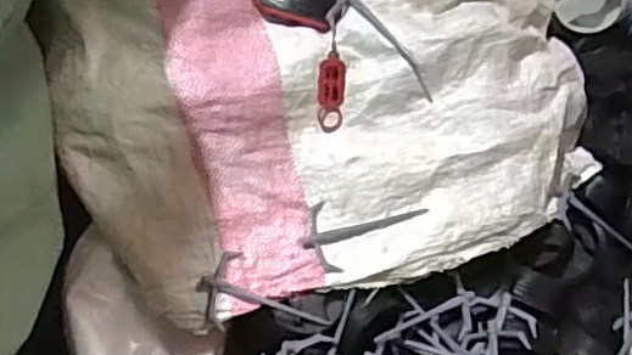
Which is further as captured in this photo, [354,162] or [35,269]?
[354,162]

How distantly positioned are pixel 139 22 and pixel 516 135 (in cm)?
33.9

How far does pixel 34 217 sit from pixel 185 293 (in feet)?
0.413

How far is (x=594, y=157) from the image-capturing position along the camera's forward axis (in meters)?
0.679

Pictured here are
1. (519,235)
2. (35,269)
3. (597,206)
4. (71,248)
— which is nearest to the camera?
(35,269)

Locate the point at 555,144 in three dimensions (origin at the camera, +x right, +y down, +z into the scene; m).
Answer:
(0.217, -0.030, 0.627)

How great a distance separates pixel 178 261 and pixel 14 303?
12.6cm

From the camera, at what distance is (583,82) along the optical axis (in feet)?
2.172

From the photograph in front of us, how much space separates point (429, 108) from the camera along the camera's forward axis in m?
0.615

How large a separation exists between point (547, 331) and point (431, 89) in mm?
240

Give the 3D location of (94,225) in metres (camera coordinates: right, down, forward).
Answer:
(-0.178, 0.039, 0.558)

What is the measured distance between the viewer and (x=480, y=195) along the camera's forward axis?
1.982 feet

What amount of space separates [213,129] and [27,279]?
0.602ft

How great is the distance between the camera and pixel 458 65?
606 millimetres

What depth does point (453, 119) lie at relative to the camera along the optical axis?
61.0 cm

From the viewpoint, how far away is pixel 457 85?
0.608 meters

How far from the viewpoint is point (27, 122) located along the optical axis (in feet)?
1.781

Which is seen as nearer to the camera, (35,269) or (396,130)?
(35,269)

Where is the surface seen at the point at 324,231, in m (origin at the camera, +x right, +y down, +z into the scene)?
(0.007, 0.047, 0.599)

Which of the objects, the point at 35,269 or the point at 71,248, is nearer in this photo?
the point at 35,269

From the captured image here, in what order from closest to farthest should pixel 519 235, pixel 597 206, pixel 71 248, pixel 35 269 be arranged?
1. pixel 35 269
2. pixel 71 248
3. pixel 519 235
4. pixel 597 206

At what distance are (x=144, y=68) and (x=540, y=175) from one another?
1.169ft

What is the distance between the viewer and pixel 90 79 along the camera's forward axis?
1.874 ft
